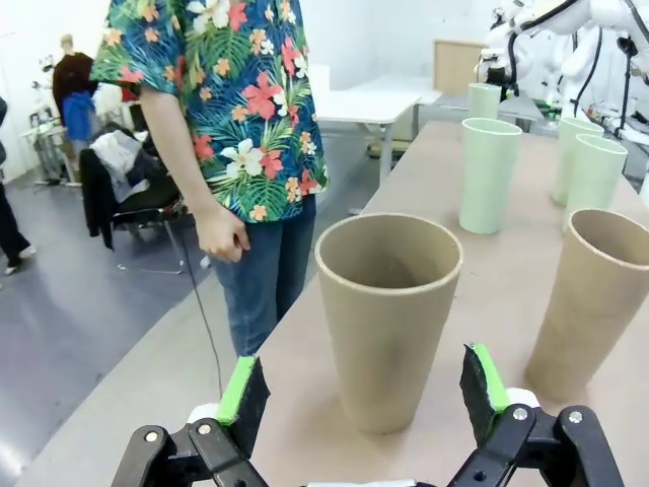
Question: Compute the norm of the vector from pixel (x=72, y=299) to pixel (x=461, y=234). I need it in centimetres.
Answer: 222.4

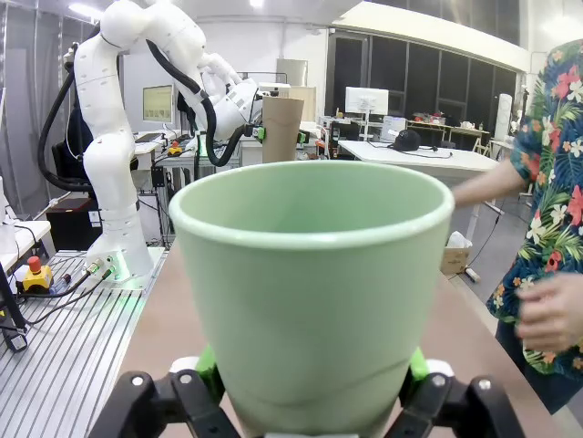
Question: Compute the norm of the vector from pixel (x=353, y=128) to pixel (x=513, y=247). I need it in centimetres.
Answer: 329.3

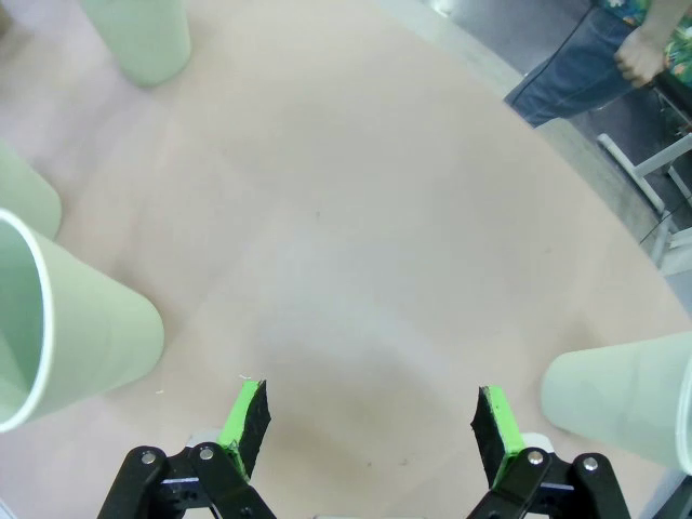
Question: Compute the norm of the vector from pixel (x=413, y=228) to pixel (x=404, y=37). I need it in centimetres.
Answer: 19.5

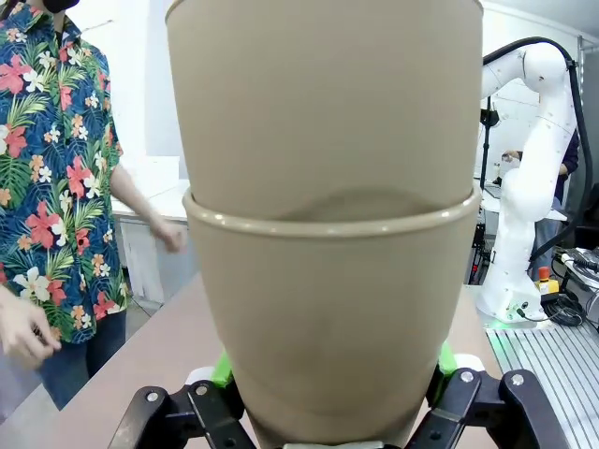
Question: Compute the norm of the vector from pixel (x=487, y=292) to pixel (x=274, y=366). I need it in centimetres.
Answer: 94.7

